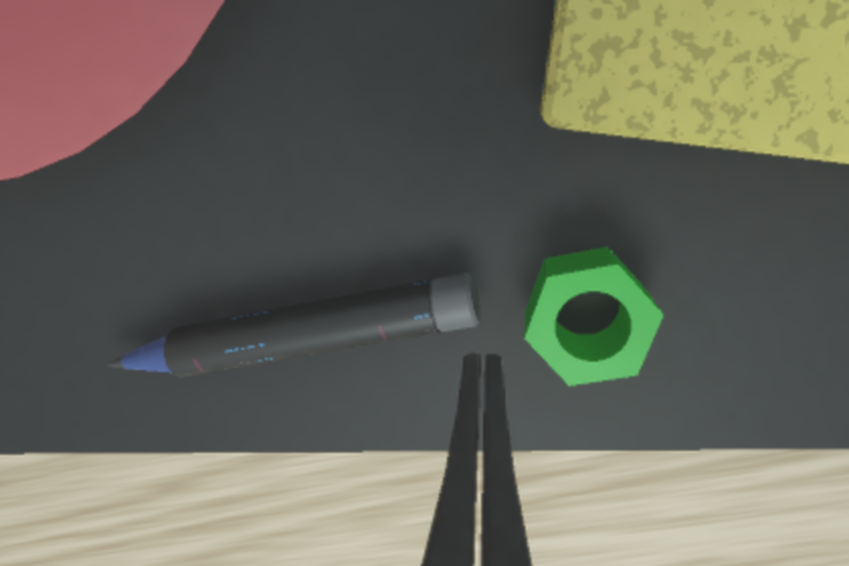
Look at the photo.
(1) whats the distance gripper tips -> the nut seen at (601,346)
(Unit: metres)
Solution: 0.046 metres
